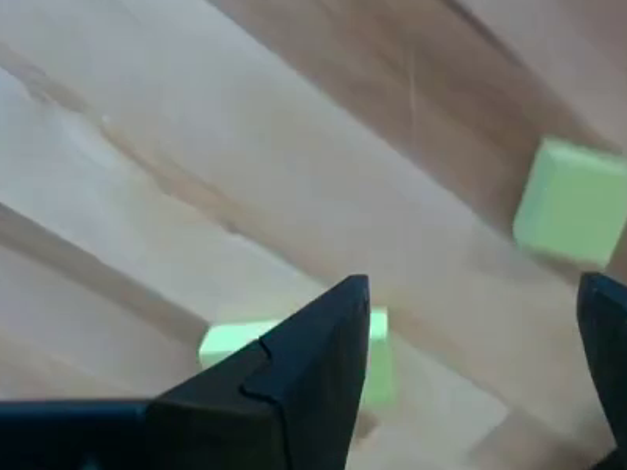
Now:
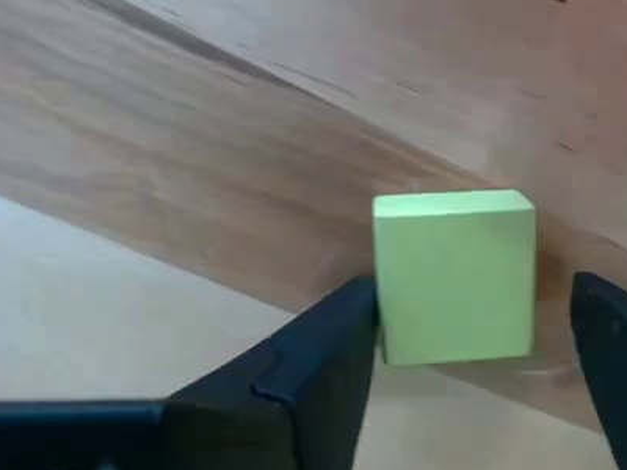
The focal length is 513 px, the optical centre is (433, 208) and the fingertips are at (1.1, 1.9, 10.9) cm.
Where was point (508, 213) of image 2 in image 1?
[626, 180]
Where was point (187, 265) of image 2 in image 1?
[415, 161]
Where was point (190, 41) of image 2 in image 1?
[460, 8]
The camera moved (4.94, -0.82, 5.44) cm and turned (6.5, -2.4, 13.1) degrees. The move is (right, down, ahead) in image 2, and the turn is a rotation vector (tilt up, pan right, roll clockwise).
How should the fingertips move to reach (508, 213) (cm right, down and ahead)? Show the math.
In image 1: (626, 180)
Lens distortion: small
Corrected for the turn = (626, 180) rotated by (-6.5, 2.4, -13.1) degrees = (645, 192)
Disparity in x = 645 − 508 = 137 px
Pixels from centre = 645 − 433 = 212 px
Depth = (focal length × move right − pixels from centre × move ahead) ÷ disparity = (513 × 4.94 − 212 × 5.44) ÷ 137 = (2534.22 − 1153.28) ÷ 137 = 1380.94 ÷ 137 = 10.1 cm
Right of the camera = (x − centre x) × depth ÷ focal length = (508 − 433) × 10.1 ÷ 513 = 1.5 cm
Down from the camera = (y − centre y) × depth ÷ focal length = (213 − 208) × 10.1 ÷ 513 = 0.1 cm
Offset = (right, down, depth) − fingertips = (1.5, 0.1, 10.1) − (1.1, 1.9, 10.9) = (0.4, -1.8, -0.8) cm
Would closing now pinch that exact spot? no
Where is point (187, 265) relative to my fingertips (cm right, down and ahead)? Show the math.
In image 1: (415, 161)
Lens distortion: small
Corrected for the turn = (415, 161) rotated by (-6.5, 2.4, -13.1) degrees = (433, 222)
Disparity in x = 433 − 187 = 246 px
Pixels from centre = 433 − 433 = 0 px
Depth = (focal length × move right − pixels from centre × move ahead) ÷ disparity = (513 × 4.94 − 0 × 5.44) ÷ 246 = (2534.22 − 0) ÷ 246 = 2534.22 ÷ 246 = 10.3 cm
Right of the camera = (x − centre x) × depth ÷ focal length = (187 − 433) × 10.3 ÷ 513 = -4.9 cm
Down from the camera = (y − centre y) × depth ÷ focal length = (265 − 208) × 10.3 ÷ 513 = 1.1 cm
Offset = (right, down, depth) − fingertips = (-4.9, 1.1, 10.3) − (1.1, 1.9, 10.9) = (-6.0, -0.8, -0.6) cm
Would closing now pinch that exact spot? no
